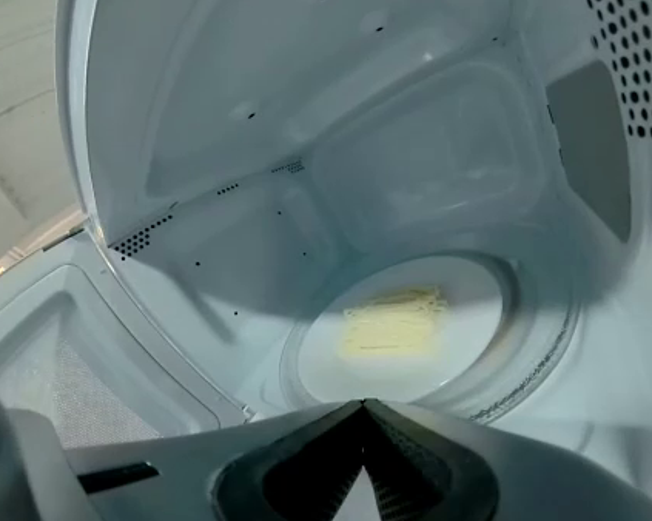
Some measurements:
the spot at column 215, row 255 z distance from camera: 24cm
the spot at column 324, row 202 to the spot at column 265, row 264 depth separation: 8cm
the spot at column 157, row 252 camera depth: 20cm
